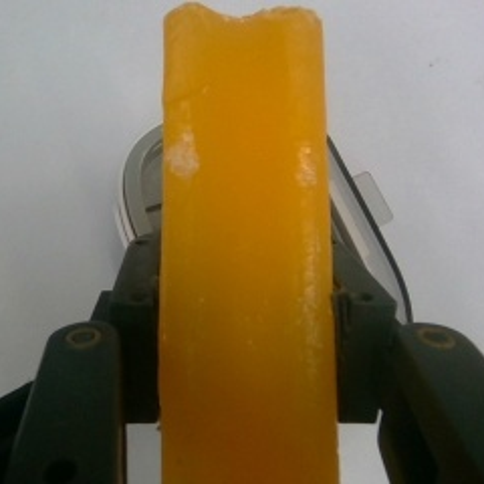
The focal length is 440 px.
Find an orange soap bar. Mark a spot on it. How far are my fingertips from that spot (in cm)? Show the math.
Where the fingertips would meet: pixel (229, 267), depth ≈ 11.2 cm
Orange soap bar: pixel (247, 327), depth ≈ 7.2 cm
Forward = object depth − fingertip depth = 7.2 − 11.2 = -4.0 cm
Right of the fingertips ≈ 0.0 cm
Down from the fingertips ≈ 0.8 cm
Straight-line distance = √(forward² + right² + down²) = √((-4.0)² + 0.0² + 0.8²) = 4.1 cm
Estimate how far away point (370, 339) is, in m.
0.076
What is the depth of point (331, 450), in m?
0.070
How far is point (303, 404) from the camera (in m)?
0.070
